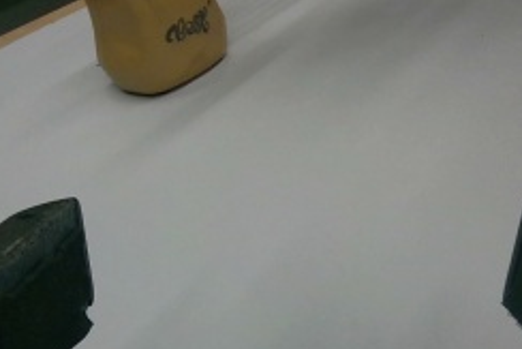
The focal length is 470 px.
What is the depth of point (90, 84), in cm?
31.6
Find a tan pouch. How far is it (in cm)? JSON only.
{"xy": [157, 20], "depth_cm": 25.9}
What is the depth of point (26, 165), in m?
0.255
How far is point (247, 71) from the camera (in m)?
0.296
